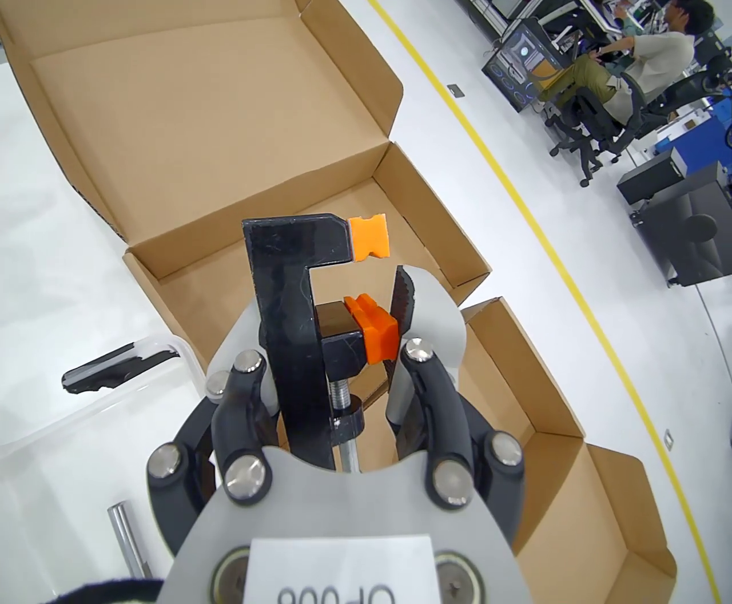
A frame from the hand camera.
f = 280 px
Tell me the distance from the viewpoint to the point at x=333, y=349. I need it in m. No need to be exact.

about 0.1 metres

The point at x=125, y=527 is how far from the camera in m? No need to be exact.

about 0.2 metres

How far are the point at x=333, y=349 and the point at x=607, y=144 from each other in m? No need to be exact.

about 2.9 metres

Tell me how far into the scene the point at x=607, y=144 sits, measured from the camera. I need it in m. No need to be exact.

about 2.0 metres

The point at x=529, y=300 — depth in m? No need to be exact.

about 1.5 metres

